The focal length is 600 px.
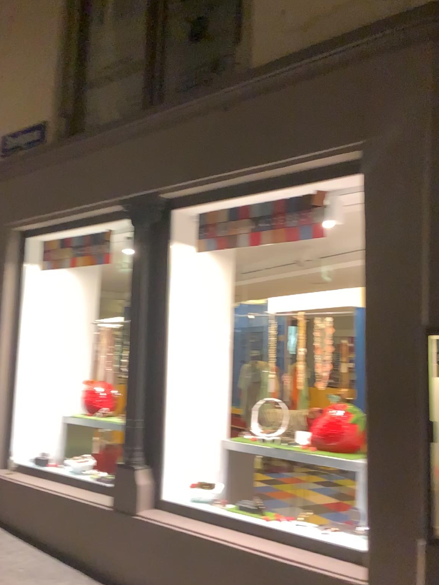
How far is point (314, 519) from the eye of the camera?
3607mm

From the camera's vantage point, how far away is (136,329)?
4.53 m

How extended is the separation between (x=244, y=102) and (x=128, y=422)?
2419mm

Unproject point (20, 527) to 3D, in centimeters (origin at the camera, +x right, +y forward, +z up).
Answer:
(-164, 507, -194)

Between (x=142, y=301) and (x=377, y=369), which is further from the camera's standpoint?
(x=142, y=301)

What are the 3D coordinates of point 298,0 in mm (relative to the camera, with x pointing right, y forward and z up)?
(484, 3649, 1802)

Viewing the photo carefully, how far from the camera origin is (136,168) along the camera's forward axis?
4531 mm

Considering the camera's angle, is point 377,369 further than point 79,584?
No

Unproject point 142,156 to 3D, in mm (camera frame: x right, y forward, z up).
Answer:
(-583, 4503, 1022)

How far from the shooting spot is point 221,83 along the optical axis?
3.99 metres

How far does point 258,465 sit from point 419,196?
2.30 meters

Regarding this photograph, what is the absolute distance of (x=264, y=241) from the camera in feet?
12.8

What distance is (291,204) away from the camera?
390 centimetres

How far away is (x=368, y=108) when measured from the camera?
3.27 m

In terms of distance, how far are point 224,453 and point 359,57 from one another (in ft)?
9.73

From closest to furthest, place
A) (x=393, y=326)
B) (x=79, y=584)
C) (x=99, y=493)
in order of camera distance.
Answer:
(x=393, y=326)
(x=79, y=584)
(x=99, y=493)

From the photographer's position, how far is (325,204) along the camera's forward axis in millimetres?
3784

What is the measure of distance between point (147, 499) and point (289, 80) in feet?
9.80

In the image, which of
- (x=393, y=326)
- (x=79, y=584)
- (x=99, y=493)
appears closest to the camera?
(x=393, y=326)

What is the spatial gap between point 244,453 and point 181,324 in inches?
42.3

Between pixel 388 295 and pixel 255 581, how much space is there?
1.79 meters

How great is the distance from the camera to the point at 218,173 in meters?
3.98
